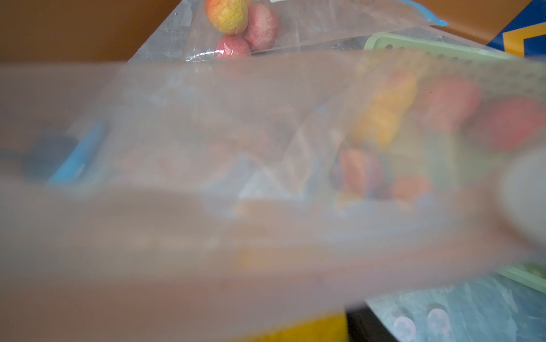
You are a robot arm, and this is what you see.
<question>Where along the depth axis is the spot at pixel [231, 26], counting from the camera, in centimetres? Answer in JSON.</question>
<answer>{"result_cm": 28.9}</answer>
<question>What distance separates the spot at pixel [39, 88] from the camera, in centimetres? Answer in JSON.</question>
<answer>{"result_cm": 36.0}</answer>
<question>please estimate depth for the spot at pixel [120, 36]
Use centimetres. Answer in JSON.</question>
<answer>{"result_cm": 42.4}</answer>
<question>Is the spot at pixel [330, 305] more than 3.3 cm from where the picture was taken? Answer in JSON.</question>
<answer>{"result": true}</answer>
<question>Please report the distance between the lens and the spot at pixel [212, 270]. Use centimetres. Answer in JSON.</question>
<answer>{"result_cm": 24.7}</answer>
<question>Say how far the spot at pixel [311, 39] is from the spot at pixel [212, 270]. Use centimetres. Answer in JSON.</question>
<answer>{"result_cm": 39.7}</answer>
